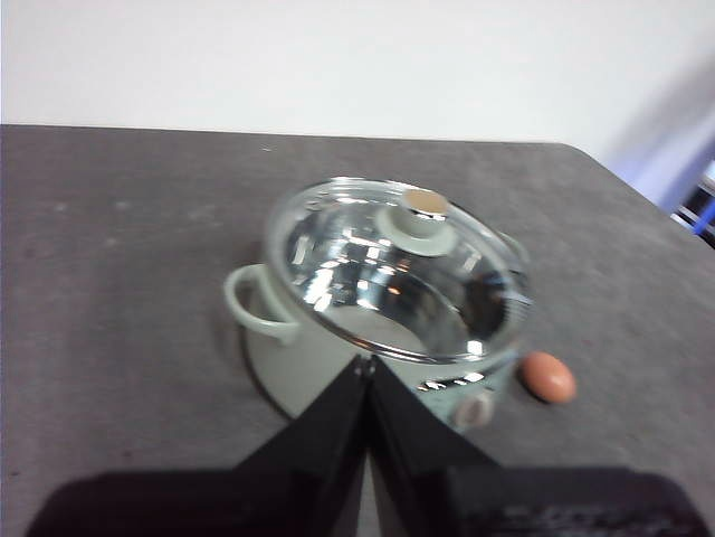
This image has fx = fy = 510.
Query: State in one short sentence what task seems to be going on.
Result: A gripper seems to be working around a lidded pot, perhaps to open it or to put the nearby egg inside.
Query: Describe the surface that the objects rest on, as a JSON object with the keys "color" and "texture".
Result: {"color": "dark grey", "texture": "mottled with faint lighter spots"}
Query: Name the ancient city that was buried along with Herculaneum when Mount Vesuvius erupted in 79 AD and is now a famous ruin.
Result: Pompeii
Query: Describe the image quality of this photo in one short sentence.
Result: The photo is somewhat soft and grainy, with bright reflections on the shiny surfaces.
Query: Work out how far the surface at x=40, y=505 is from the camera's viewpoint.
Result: 0.351m
